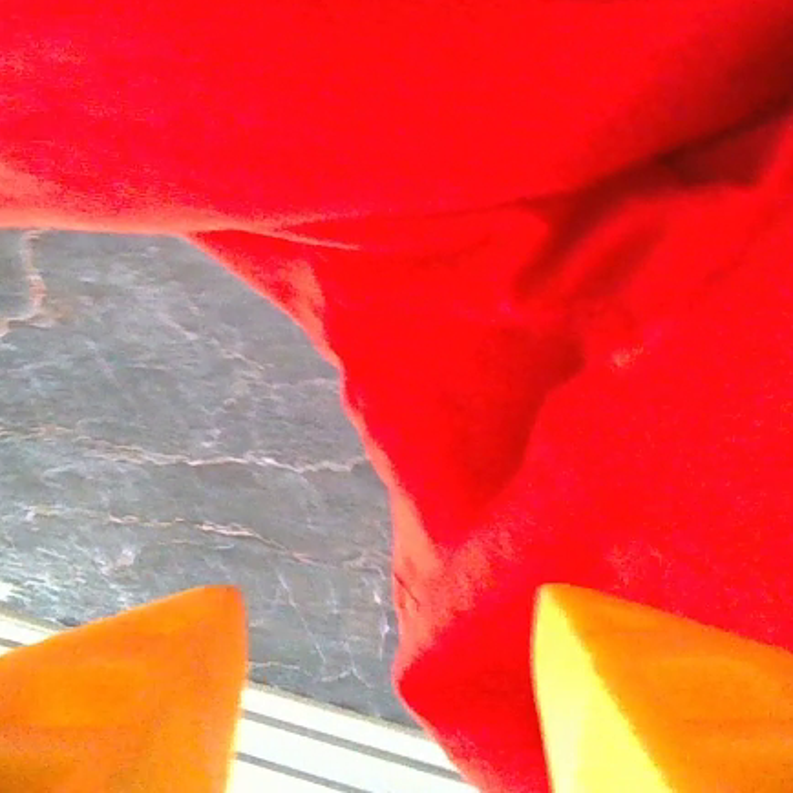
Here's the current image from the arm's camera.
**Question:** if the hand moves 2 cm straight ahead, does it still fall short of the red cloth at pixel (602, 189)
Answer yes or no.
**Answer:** Yes

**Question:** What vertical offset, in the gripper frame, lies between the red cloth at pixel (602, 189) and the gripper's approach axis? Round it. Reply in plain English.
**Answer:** You need 5 cm up.

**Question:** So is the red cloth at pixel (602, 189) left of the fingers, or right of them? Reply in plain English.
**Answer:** Right.

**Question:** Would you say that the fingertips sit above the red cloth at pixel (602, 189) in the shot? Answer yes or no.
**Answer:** No.

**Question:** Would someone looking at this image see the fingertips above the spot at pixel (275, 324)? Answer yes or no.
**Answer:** No.

